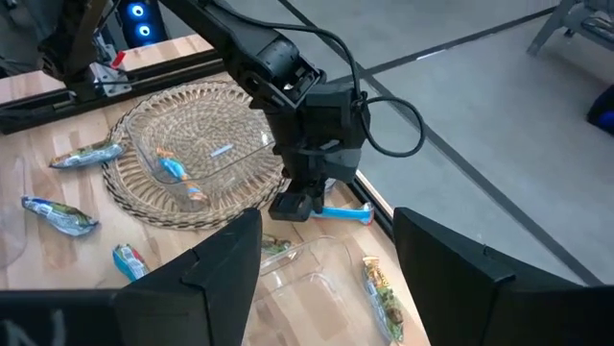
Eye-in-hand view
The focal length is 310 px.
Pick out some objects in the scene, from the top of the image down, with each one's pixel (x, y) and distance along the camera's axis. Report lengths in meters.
1. woven wicker placemat: [191, 120]; 0.658 m
2. clear plastic container: [224, 146]; 0.622 m
3. snack bar wrapper: [104, 151]; 0.569 m
4. snack bar wrapper: [69, 220]; 0.489 m
5. snack bar wrapper: [127, 259]; 0.454 m
6. clear plastic container: [313, 293]; 0.472 m
7. snack bar wrapper: [387, 308]; 0.450 m

